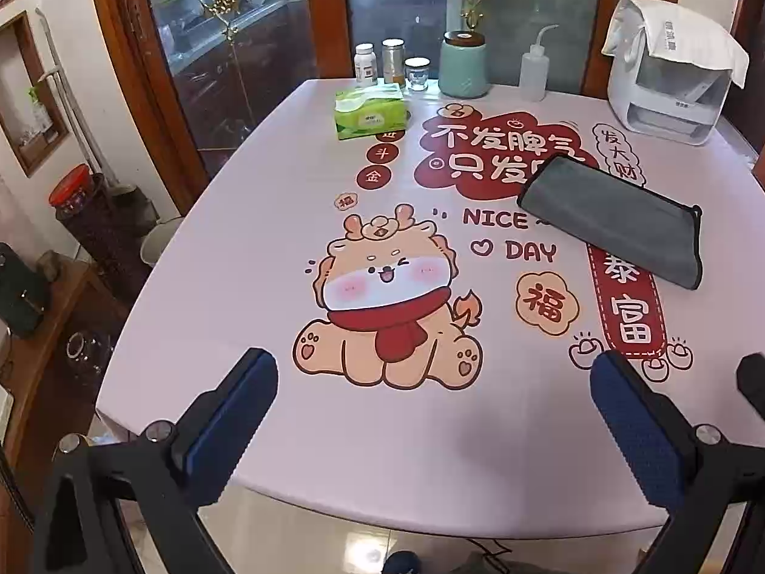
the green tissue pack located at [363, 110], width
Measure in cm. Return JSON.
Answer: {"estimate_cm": 13.2}
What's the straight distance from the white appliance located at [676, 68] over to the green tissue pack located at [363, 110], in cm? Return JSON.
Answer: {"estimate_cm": 64.8}
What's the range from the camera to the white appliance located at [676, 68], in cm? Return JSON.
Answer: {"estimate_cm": 58.7}
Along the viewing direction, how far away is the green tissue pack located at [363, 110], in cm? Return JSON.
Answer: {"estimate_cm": 63.6}
